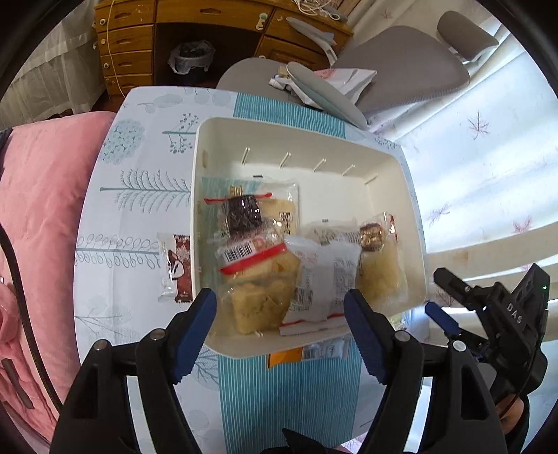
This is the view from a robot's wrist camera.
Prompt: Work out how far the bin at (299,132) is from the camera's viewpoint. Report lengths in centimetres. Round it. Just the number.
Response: 24

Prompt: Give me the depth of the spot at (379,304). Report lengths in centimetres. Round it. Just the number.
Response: 26

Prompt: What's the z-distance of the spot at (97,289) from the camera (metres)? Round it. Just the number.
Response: 0.19

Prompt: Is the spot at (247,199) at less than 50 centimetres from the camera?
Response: Yes.

